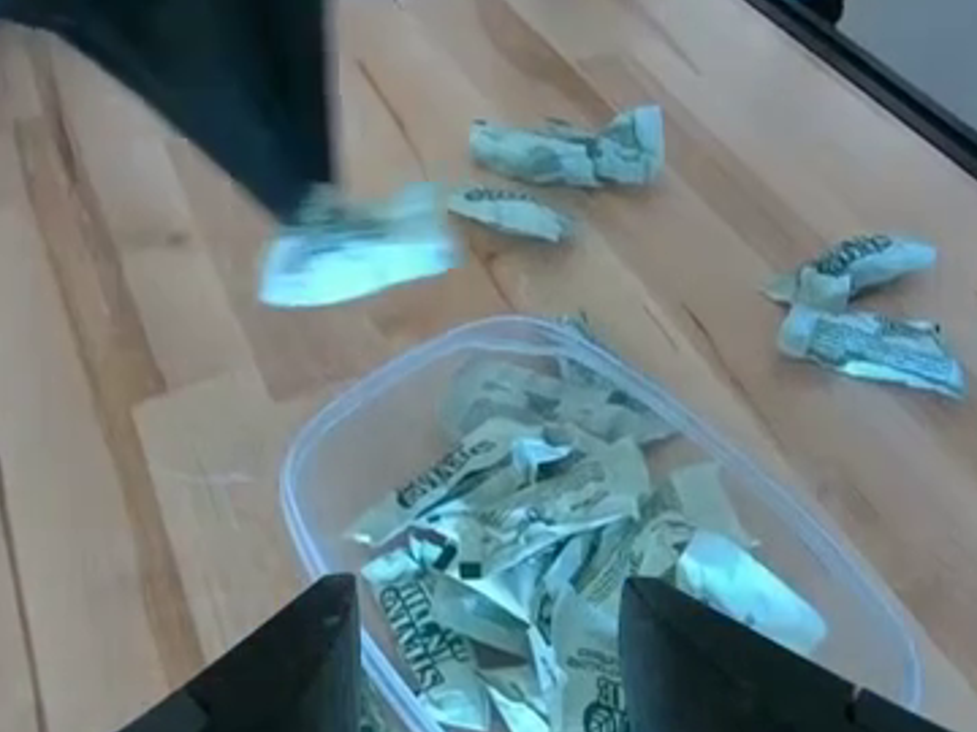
<question>Held up as a printed transparency and seen from its printed side, which side of the packet at column 877, row 348 would the pale wrapper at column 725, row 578 be on, left or right? Return JSON.</question>
<answer>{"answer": "left"}</answer>
<question>In this frame rotated by 180 degrees, is the pale wrapper to the right or left of the packet at column 877, row 348? Return JSON.</question>
<answer>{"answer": "right"}</answer>
